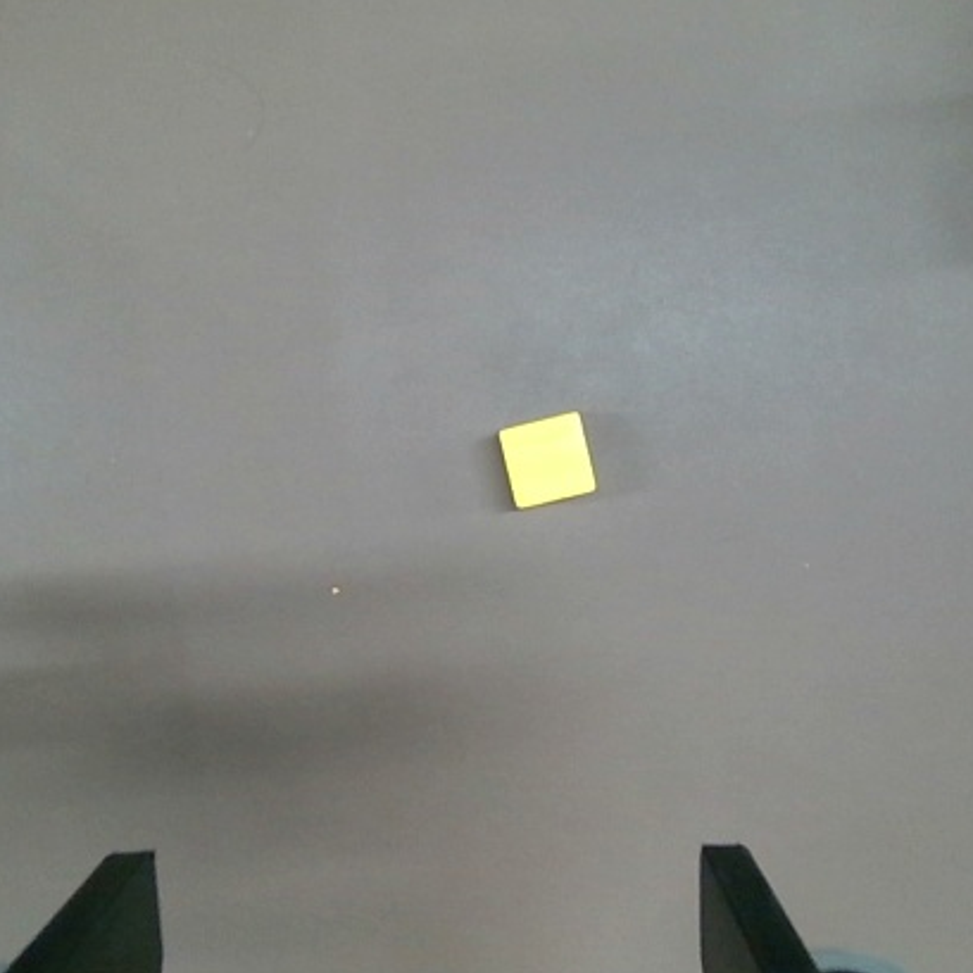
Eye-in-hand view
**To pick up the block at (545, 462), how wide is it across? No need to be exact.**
57 millimeters

